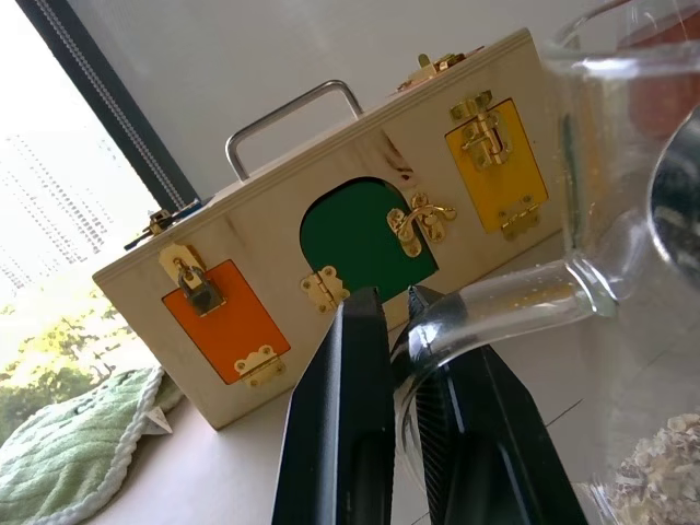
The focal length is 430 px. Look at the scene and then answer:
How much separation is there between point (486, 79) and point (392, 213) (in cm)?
9.5

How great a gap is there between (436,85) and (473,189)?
0.066m

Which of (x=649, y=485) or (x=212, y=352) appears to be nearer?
(x=649, y=485)

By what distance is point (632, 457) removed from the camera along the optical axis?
12.0cm

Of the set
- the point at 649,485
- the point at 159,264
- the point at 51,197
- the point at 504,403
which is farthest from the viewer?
the point at 51,197

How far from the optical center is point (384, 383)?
0.207 feet

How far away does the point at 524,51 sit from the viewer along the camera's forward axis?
249 mm

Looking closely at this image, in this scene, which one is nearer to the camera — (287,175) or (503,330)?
(503,330)

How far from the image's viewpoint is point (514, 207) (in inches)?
10.93

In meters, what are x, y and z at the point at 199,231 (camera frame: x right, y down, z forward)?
(-0.084, -0.018, 0.242)

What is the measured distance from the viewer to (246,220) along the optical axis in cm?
24.6

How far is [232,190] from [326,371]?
204 millimetres

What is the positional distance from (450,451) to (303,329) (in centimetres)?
21.0

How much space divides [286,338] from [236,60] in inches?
14.10

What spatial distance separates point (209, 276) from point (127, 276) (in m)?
0.044

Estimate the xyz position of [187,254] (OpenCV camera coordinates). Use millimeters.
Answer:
(-90, -5, 241)

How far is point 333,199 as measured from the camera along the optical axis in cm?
25.4

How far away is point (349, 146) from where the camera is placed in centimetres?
24.9

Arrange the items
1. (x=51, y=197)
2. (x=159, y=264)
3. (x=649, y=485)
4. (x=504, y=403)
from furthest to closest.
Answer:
(x=51, y=197) > (x=159, y=264) > (x=649, y=485) > (x=504, y=403)

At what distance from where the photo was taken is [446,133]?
257mm

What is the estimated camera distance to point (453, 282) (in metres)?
0.284

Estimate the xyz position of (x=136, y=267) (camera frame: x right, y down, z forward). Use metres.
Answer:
(-0.119, 0.002, 0.240)

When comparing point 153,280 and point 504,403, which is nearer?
point 504,403
